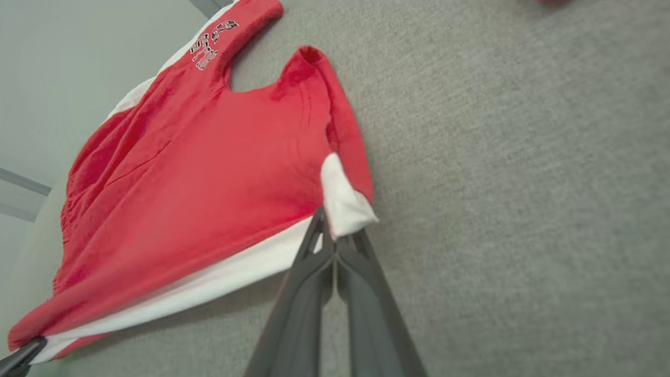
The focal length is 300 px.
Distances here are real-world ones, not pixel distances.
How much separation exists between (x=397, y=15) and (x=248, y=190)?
0.135 metres

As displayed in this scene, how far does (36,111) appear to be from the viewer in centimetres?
80.5

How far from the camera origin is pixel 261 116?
0.656 ft

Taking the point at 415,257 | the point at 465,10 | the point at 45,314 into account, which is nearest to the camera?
the point at 415,257

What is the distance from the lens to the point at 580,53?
0.120m

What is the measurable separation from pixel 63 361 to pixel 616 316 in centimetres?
35.2

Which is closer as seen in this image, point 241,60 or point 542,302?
point 542,302

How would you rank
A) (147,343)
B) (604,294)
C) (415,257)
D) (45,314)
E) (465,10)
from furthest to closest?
(45,314)
(147,343)
(465,10)
(415,257)
(604,294)

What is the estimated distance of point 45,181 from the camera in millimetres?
1055

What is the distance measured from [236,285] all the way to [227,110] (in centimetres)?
13.8

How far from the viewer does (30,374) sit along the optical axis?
256 mm

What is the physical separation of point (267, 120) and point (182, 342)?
5.55 inches

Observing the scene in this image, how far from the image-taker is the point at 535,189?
0.110 metres

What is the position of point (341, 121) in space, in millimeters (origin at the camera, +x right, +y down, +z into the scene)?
(3, -35, 161)

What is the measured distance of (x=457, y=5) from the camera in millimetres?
160

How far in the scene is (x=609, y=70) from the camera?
0.371 feet

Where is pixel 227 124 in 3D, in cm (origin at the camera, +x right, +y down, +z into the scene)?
(-7.8, -4.6, 21.9)

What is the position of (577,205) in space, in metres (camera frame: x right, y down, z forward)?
(0.081, 0.006, 0.103)

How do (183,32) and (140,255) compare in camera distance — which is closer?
(140,255)

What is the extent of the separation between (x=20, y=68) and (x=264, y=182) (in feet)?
3.152

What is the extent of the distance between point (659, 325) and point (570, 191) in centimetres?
4.4

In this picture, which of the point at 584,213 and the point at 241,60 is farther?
the point at 241,60

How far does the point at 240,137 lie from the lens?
201 millimetres
